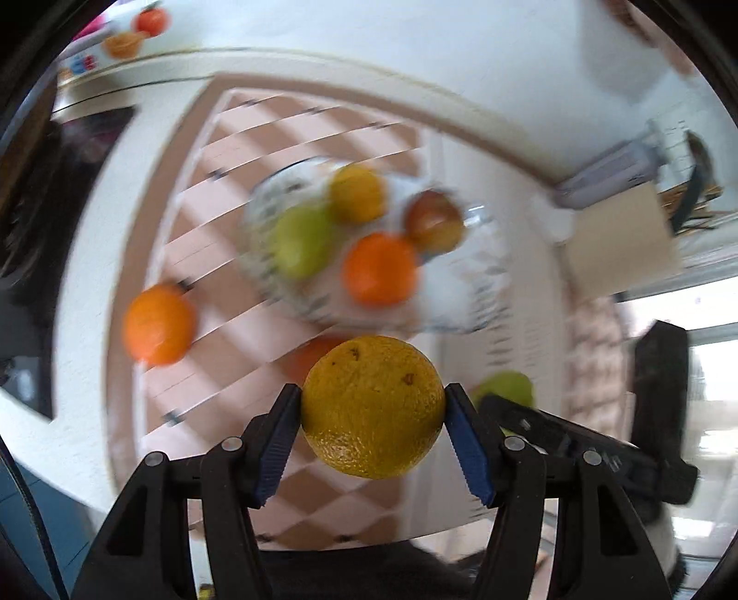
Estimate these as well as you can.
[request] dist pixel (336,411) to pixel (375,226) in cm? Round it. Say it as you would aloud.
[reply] Twenty-two centimetres.
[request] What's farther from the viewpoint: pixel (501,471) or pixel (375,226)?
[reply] Pixel (375,226).
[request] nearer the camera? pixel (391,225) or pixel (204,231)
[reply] Pixel (204,231).
